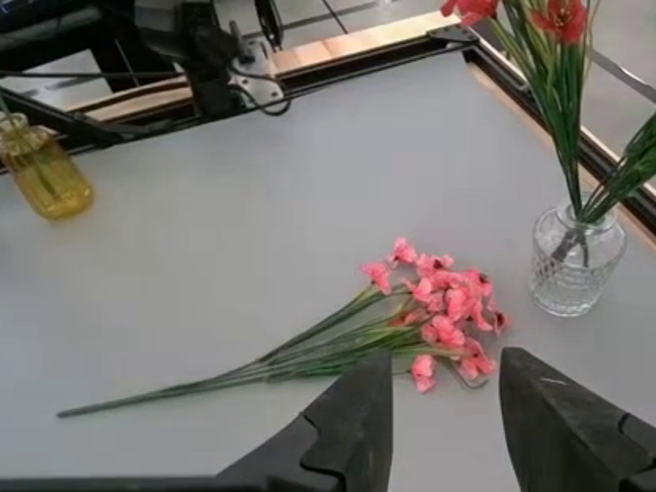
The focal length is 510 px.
1. Can the hand, opened 4 inches, get around the yellow vase at x=54, y=186?
yes
2. depth of the yellow vase at x=54, y=186
Measure in inches. A rough figure will do.
23 inches
